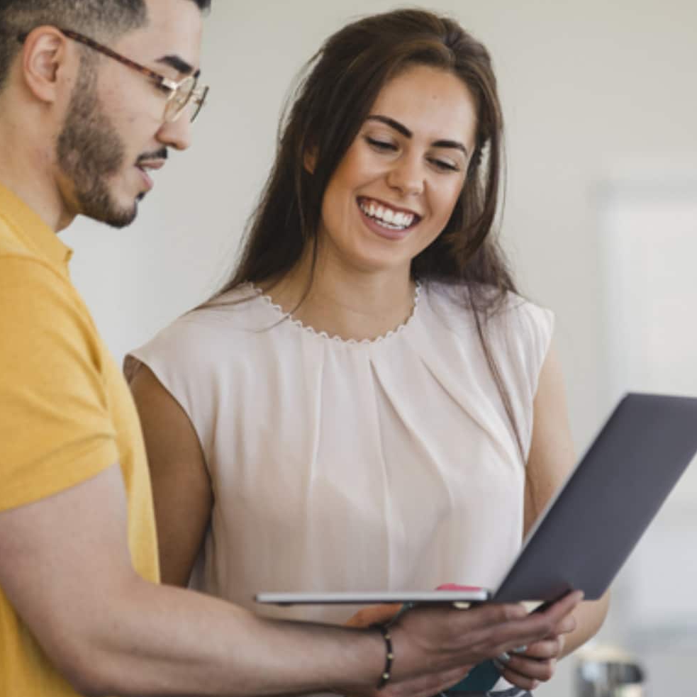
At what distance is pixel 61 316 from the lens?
3.39ft

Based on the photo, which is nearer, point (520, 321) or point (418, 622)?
point (418, 622)

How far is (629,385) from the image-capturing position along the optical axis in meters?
3.76

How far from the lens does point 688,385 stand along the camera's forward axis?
3.77 meters

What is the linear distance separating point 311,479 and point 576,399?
89.3 inches

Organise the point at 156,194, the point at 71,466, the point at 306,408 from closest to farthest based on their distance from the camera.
the point at 71,466 < the point at 306,408 < the point at 156,194

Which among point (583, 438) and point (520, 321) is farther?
point (583, 438)

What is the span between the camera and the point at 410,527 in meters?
1.59

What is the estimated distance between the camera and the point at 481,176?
187cm

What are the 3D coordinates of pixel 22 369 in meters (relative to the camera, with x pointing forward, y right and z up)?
(0.98, -0.27, -0.02)

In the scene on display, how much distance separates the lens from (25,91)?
46.4 inches

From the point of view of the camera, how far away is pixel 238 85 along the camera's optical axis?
3.66 m

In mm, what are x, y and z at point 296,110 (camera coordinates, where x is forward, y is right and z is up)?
(1764, -78, 359)

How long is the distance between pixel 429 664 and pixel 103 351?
0.48m

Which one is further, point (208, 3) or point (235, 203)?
point (235, 203)

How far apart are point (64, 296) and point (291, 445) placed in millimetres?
621

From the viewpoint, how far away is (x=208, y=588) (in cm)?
164

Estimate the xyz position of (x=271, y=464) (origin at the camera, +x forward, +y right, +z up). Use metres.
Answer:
(1.60, -0.10, -0.16)

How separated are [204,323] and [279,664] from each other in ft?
2.14

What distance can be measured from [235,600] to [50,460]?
67cm

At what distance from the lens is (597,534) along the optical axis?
4.22ft

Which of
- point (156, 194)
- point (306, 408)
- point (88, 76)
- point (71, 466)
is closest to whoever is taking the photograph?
point (71, 466)

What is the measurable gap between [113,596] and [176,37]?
59 centimetres
